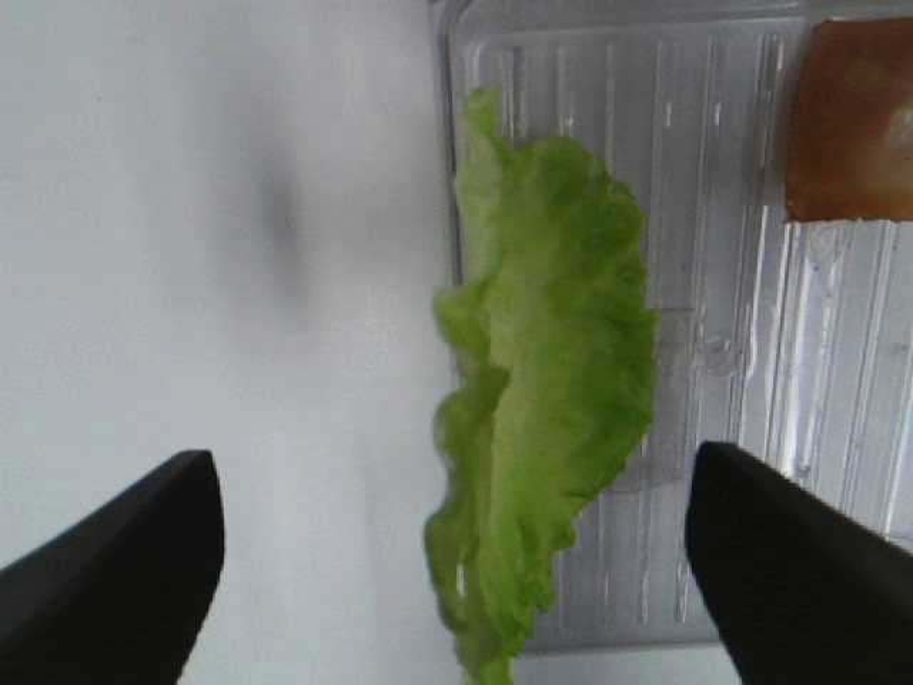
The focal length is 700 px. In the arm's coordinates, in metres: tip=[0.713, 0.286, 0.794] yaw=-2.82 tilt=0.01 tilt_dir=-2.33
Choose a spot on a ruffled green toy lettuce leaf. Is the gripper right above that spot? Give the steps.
Ruffled green toy lettuce leaf: at (549, 414)
Going straight down, the gripper lands at: (448, 349)
Offset right in the image ≈ 0.024 m
Offset up in the image ≈ -0.009 m
Image right, in the arm's axes = (cos(yaw), sin(yaw)) = (cos(-2.82), sin(-2.82)) = (-0.949, -0.316)
Image up, in the arm's axes = (-sin(yaw), cos(yaw)) = (0.316, -0.949)
Move = offset right × image right + offset up × image up = 0.024 × (-0.949, -0.316) + (-0.009) × (0.316, -0.949) = (-0.026, 0.001) m
Goal = tip + move = (0.713, 0.286) + (-0.026, 0.001) = (0.687, 0.287) m
Distance to move = √((-0.026)² + 0.001²) = 0.026 m
Lined up (within 0.02 m)? 0.026 ≥ 0.02, so no
